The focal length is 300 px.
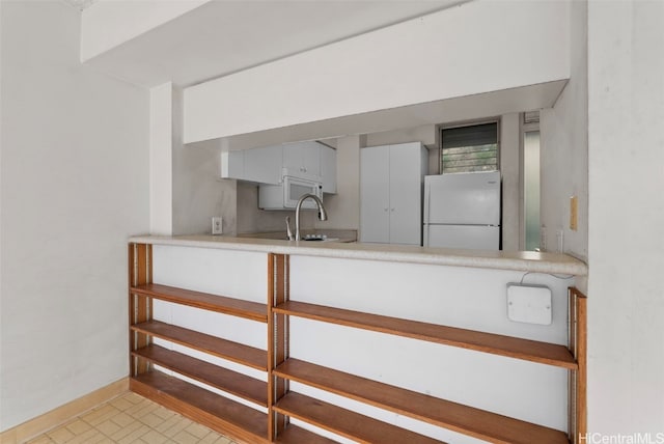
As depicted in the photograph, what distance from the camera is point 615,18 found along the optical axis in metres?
0.85

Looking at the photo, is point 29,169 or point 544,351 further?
point 29,169

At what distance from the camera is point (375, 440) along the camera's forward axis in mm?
1210

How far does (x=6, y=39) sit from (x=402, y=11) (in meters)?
1.88

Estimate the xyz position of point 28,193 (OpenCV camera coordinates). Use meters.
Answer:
(-1.54, -0.14, 1.50)

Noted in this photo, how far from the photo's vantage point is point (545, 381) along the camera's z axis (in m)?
1.07

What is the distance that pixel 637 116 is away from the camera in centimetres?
82

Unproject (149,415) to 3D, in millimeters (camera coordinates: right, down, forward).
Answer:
(-1030, 1095, 1680)

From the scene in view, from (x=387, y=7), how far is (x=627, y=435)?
5.56 feet

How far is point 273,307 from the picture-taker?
54.9 inches

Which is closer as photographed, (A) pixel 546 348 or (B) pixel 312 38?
(A) pixel 546 348

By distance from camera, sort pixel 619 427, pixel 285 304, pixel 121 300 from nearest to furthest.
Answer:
pixel 619 427, pixel 285 304, pixel 121 300

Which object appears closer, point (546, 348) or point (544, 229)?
point (546, 348)

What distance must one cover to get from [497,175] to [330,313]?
2.58 meters

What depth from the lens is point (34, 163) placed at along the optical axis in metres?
1.52

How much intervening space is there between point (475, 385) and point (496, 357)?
14 centimetres

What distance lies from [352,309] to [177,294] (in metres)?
1.10

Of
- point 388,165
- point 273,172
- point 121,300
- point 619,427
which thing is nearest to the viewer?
point 619,427

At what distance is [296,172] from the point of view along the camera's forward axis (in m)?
3.30

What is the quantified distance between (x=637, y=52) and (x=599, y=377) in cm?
93

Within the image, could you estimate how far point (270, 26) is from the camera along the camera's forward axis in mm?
1401

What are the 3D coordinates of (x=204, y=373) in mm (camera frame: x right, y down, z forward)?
(-735, 879, 1718)

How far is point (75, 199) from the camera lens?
5.55ft
